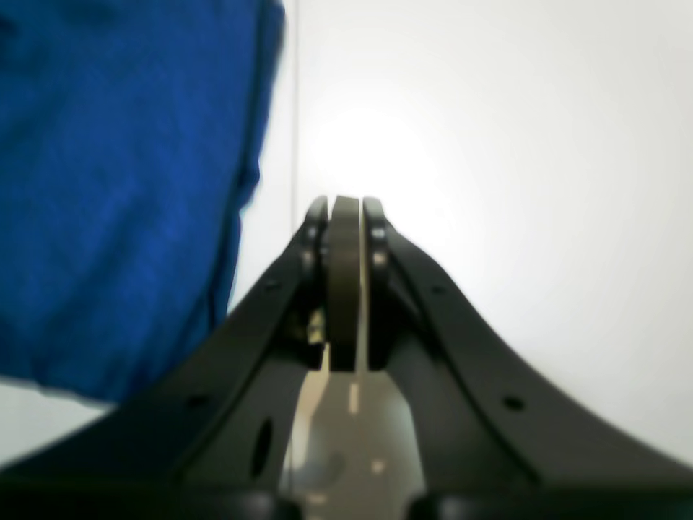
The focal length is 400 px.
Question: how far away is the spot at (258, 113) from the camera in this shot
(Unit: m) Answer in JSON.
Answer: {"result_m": 0.198}

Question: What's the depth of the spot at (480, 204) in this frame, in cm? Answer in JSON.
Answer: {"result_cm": 19.5}

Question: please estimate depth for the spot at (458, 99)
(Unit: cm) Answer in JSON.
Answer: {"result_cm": 19.7}

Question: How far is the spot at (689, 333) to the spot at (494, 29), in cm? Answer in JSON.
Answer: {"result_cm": 17.7}

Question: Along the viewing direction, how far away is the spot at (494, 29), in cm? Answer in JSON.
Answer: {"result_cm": 19.6}

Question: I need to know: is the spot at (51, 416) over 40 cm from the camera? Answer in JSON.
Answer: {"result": false}

